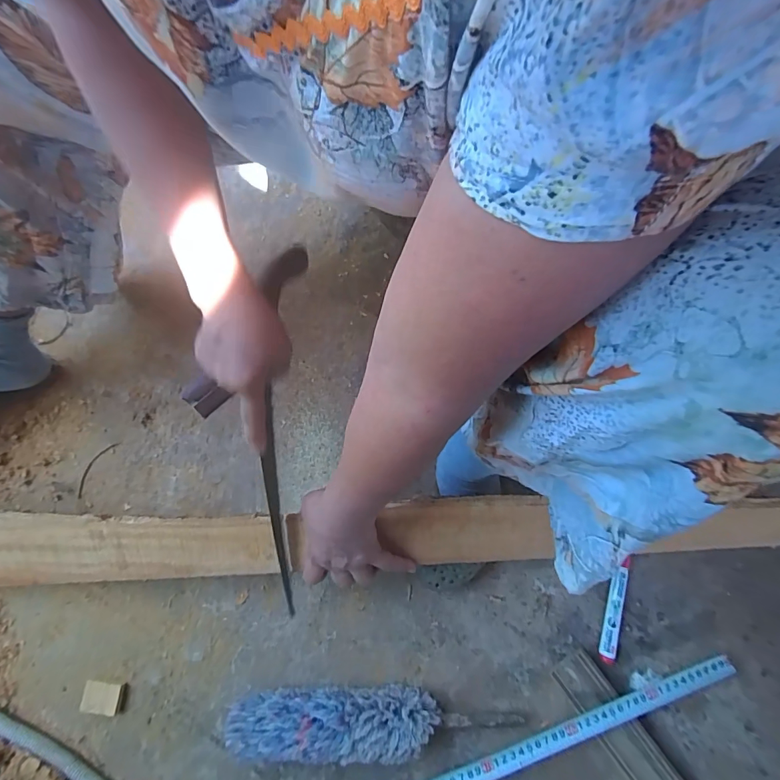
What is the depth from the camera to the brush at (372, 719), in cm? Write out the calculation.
Edges: (225, 723), (524, 723)
True size parallel to the image plane ≈ 33.4 cm
Apparent size = 524 - 225 = 299 px
Focal length ≈ 410 px
Distance = focal length × true size / apparent size = 410 × 33.4 / 299 = 45.8 cm
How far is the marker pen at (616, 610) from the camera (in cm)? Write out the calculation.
Edges: (624, 560), (607, 664)
True size parallel to the image plane ≈ 12.6 cm
Apparent size = √((624 - 607)² + (664 - 560)²) = 105 px
Distance = focal length × true size / apparent size = 410 × 12.6 / 105 = 49.2 cm
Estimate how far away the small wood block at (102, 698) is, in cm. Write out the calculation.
Edges: (82, 694), (122, 701)
True size parallel to the image plane ≈ 4.8 cm
Apparent size = √((122 - 82)² + (701 - 694)²) = 41 px
Distance = focal length × true size / apparent size = 410 × 4.8 / 41 = 48.0 cm
